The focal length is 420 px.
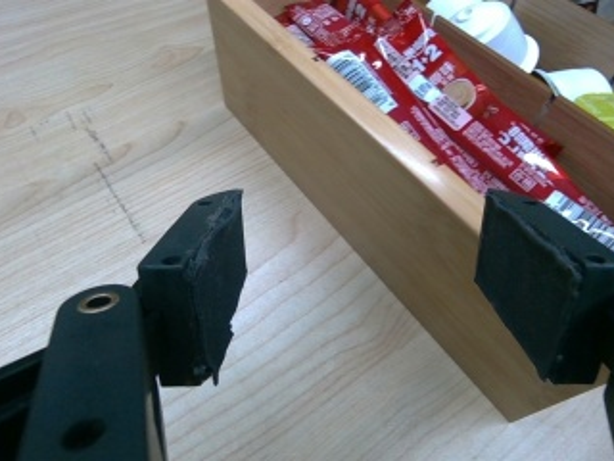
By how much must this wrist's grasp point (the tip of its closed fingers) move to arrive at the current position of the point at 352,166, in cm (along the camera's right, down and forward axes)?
(0.7, -2.1, 6.0)

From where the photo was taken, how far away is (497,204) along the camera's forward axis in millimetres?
95

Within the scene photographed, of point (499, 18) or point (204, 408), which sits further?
point (499, 18)

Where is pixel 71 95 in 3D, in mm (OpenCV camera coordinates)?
(-145, -84, 266)

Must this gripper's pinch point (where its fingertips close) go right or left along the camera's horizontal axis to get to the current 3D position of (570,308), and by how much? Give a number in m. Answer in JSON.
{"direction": "right", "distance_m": 0.035}

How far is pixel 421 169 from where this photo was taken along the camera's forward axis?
137mm

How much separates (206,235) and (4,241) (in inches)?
6.81

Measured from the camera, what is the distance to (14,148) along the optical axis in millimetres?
240

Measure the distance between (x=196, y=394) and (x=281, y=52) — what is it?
14.2cm

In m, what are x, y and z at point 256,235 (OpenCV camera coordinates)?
(-0.025, 0.002, 0.210)

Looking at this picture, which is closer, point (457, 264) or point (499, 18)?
point (457, 264)

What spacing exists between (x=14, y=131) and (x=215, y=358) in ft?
0.772

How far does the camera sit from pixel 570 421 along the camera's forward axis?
0.161 meters

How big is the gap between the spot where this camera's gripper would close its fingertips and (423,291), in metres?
0.077

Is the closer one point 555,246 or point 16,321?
point 555,246

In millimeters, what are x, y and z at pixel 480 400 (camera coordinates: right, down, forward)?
(71, 70, 166)

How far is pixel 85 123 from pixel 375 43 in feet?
0.576

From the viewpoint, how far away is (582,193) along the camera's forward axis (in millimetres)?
168

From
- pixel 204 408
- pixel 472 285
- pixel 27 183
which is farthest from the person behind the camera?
pixel 27 183

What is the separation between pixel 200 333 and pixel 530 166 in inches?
5.68

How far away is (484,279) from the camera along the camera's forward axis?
101mm

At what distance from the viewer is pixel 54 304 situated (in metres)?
0.189

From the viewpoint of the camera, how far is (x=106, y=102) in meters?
0.263

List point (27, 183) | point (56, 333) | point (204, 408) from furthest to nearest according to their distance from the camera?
point (27, 183) → point (204, 408) → point (56, 333)

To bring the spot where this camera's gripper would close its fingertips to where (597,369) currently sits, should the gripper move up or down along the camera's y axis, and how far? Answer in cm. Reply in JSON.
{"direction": "down", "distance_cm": 3.1}

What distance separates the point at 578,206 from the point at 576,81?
7.6 cm

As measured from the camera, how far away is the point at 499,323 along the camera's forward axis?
0.135 metres
